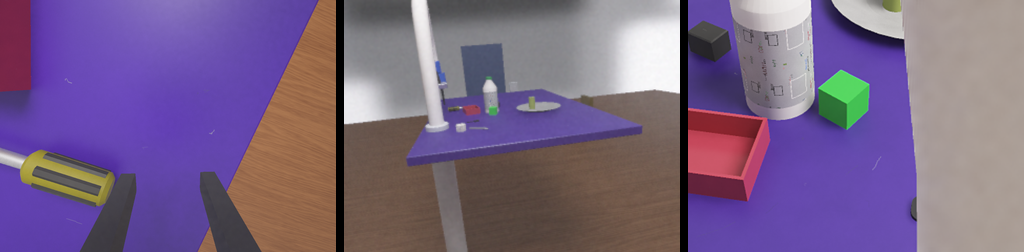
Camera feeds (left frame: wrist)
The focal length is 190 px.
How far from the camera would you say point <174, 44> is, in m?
approx. 0.125 m
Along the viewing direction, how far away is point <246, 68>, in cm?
approx. 12.8 cm
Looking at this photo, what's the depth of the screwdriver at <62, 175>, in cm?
approx. 12.2 cm
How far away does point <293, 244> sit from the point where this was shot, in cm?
approx. 114.4 cm
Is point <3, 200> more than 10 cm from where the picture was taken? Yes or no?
yes
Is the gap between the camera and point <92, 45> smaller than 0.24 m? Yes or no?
yes
